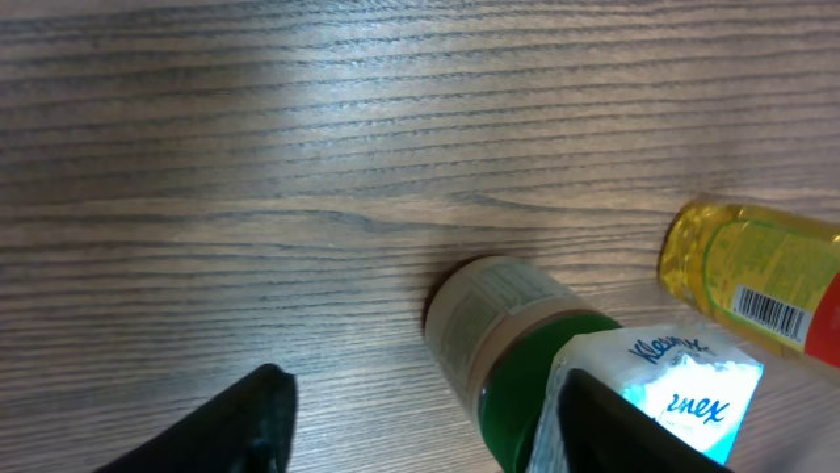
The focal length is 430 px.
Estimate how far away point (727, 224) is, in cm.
21.5
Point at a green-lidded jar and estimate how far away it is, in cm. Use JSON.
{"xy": [505, 315], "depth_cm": 15.9}
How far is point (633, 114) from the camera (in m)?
0.205
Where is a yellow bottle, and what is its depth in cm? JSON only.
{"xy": [751, 256], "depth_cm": 19.9}
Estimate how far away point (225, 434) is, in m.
0.066
